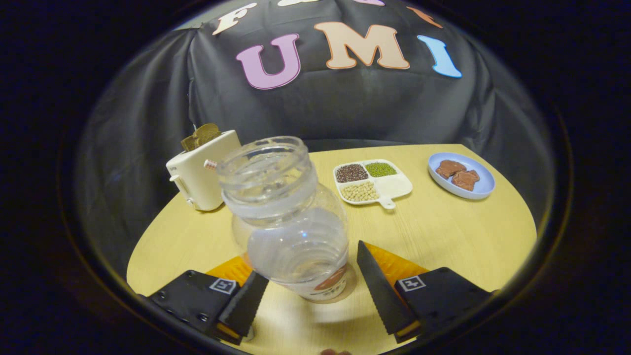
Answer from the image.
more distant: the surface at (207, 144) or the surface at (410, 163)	the surface at (410, 163)
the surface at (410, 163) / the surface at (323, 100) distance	44.3 centimetres
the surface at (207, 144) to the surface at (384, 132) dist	63.3 centimetres
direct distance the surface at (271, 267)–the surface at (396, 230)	21.5 centimetres
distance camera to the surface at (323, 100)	57.5 centimetres
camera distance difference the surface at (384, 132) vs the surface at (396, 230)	38.6 centimetres
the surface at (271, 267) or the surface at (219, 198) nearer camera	the surface at (271, 267)
